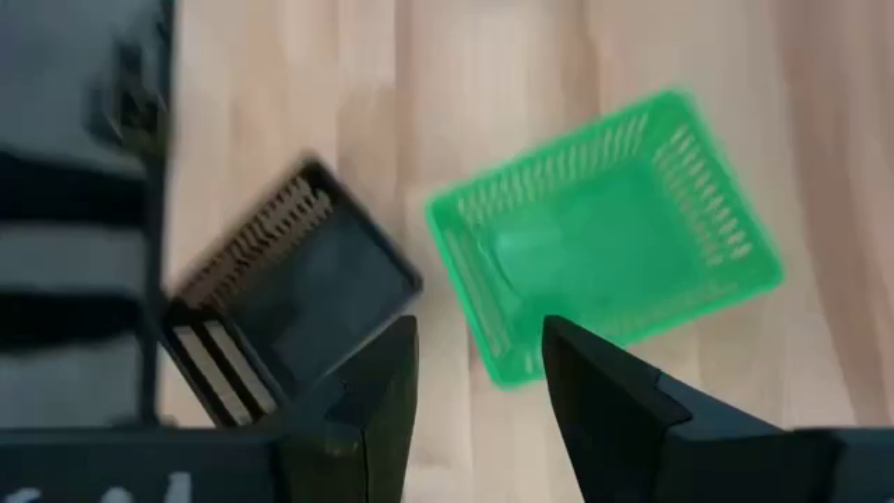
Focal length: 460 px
(1) For the green basket located at [604, 235] to come late in a sideways sweep across the picture, which side should the sweep start on, left or right?
Solution: Left
(2) If this photo were flipped left to right, which half would the black basket located at [296, 292] appear in, left or right?
Solution: Right
(3) If a hook dragged the green basket located at [604, 235] horizontally until it reached the nearer side edge of the picture, would it move right or left?
Solution: Right
